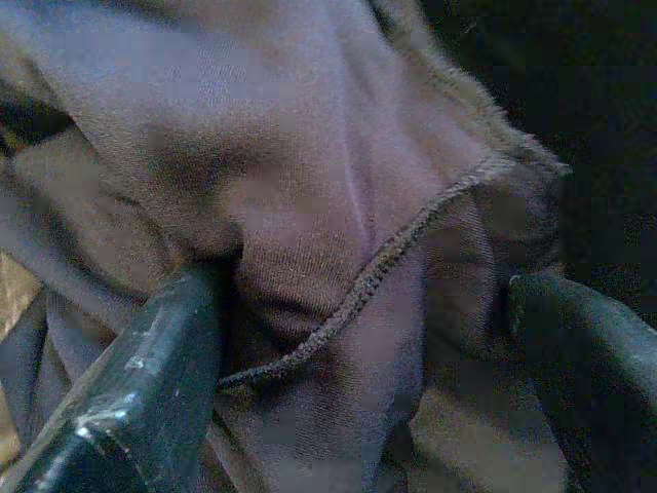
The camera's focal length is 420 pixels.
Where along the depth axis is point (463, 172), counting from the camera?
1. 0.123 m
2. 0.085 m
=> 2.
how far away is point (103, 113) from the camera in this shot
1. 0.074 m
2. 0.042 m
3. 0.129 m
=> 1.
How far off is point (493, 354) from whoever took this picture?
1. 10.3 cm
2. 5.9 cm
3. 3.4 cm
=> 1.
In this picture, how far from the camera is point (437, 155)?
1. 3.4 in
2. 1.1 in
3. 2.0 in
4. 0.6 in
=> 1.
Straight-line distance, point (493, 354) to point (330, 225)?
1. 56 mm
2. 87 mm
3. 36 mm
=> 1.
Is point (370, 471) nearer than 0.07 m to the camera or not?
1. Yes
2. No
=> 2.
